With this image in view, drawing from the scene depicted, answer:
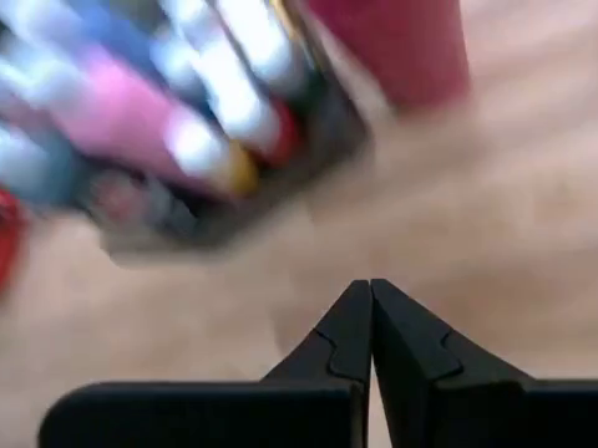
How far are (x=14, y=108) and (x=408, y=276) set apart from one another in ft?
0.841

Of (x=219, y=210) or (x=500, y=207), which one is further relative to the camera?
(x=219, y=210)

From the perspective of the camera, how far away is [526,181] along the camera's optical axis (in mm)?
230

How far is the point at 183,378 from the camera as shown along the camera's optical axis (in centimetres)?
33.8

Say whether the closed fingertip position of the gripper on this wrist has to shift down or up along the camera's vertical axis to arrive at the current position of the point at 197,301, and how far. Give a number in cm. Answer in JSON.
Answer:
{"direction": "down", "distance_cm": 4.6}

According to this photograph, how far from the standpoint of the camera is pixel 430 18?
0.181m

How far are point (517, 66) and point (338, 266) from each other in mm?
176

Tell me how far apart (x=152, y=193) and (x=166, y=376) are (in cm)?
16.7

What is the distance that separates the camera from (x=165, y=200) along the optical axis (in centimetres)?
28.2

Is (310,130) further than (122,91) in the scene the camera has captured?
Yes

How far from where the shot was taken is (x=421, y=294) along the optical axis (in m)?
0.251

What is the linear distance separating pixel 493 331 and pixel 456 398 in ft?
0.674

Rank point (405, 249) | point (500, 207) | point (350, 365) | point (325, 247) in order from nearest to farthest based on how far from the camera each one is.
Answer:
point (350, 365) < point (500, 207) < point (405, 249) < point (325, 247)

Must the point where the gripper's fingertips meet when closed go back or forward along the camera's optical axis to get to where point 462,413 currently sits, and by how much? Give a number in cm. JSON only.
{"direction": "back", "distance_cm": 6.1}

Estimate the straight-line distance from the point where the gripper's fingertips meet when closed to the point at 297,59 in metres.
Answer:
0.155

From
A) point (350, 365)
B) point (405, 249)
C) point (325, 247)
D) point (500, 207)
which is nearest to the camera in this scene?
point (350, 365)

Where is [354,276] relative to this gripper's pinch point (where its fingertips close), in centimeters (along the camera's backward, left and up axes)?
(-16.9, -1.8, -1.8)

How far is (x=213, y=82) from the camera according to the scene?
0.228 metres

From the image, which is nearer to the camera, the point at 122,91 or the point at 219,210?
the point at 122,91

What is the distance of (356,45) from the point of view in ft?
0.609

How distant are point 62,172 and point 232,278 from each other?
0.473 ft

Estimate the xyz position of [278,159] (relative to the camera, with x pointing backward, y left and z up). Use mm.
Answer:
(-249, 12, 39)

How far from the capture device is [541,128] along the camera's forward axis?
230 mm

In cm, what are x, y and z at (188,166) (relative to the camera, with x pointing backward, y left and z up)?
(-23.1, 6.1, 3.2)

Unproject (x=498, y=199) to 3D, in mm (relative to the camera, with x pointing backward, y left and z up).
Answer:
(-236, -123, 15)

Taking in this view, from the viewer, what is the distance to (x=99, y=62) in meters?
0.220

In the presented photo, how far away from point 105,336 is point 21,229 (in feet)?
0.631
